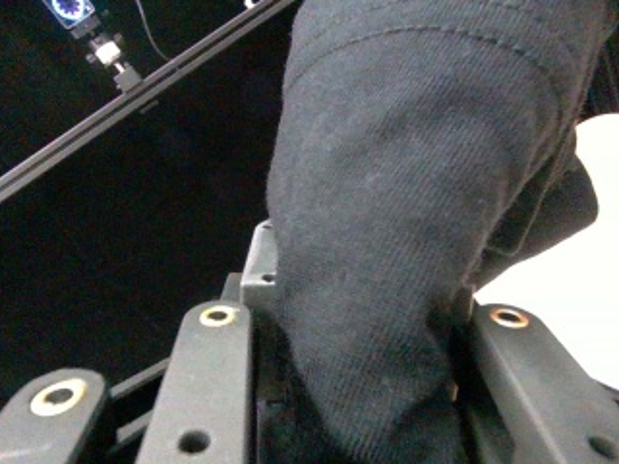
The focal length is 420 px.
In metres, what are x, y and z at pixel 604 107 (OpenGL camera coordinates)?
(0.845, 0.358, -1.226)

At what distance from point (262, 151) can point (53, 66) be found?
47.3cm

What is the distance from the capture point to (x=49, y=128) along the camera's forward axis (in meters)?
0.884

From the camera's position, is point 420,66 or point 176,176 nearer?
point 420,66

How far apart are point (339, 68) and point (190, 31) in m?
0.951

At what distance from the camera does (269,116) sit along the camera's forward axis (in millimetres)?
991

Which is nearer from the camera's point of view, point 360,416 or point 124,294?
point 360,416

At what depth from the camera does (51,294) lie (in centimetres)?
99.7

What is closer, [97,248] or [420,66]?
[420,66]

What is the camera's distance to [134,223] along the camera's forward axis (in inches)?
39.00

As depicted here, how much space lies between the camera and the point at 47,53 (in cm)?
83.6

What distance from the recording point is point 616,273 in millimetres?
314

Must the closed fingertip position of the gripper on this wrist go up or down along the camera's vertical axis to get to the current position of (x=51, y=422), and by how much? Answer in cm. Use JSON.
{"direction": "down", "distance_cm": 1.7}

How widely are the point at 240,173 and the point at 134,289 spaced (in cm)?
40.0

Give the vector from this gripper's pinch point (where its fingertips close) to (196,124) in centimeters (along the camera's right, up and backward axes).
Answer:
(-26.3, 25.1, -83.6)

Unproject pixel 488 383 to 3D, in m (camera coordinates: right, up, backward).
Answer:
(0.027, -0.023, -0.065)

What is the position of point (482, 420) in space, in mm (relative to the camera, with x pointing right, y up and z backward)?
(28, -30, -68)

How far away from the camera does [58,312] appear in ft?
3.338

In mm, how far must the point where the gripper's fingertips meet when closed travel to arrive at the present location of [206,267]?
1010

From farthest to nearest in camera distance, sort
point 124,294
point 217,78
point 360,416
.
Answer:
point 124,294
point 217,78
point 360,416

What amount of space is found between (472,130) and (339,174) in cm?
2.0

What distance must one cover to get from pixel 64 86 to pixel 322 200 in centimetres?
99.9

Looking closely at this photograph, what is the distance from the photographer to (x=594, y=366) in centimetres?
26.8

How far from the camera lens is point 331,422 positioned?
62mm

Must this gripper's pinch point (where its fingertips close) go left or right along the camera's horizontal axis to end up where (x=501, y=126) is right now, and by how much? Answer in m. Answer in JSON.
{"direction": "right", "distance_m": 0.022}

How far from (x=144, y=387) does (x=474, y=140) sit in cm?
6.3

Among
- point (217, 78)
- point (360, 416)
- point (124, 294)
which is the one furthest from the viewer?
point (124, 294)
